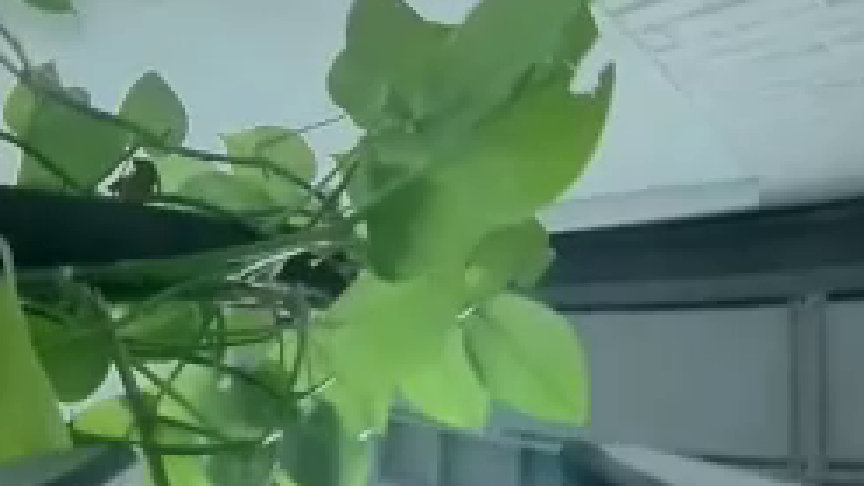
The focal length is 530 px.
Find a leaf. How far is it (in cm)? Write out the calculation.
Location: (526, 354)
Opposite edges: (470, 360), (582, 360)
Size in pixels = 582 - 470 = 112 px
Actual size ≈ 12.3 cm
Depth = focal length · actual size / size in pixels = 530 · 12.3 / 112 = 58.2 cm
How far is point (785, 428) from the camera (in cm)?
138.7
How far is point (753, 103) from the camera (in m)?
0.839
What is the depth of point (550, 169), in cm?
24.8
